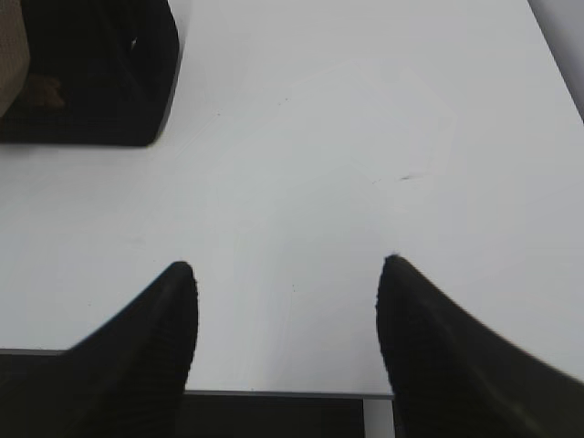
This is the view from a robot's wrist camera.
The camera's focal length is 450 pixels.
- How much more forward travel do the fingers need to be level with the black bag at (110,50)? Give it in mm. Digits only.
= 268
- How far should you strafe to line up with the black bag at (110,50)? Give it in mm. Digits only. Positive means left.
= 132
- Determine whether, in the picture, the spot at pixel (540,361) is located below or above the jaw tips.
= below
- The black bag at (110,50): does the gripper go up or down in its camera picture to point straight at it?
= up
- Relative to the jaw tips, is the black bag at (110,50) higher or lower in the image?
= higher
